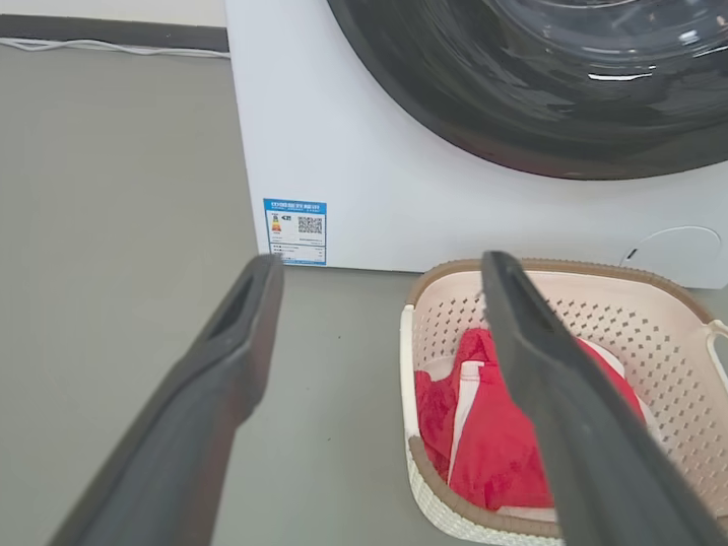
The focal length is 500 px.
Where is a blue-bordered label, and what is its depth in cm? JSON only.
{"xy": [294, 217], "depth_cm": 57.7}
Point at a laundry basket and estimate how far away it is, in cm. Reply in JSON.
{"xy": [623, 306], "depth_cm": 52.2}
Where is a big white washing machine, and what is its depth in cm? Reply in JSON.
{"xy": [579, 40], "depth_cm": 41.2}
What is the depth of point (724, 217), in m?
0.56
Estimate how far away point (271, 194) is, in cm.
55.0
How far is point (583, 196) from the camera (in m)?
0.54
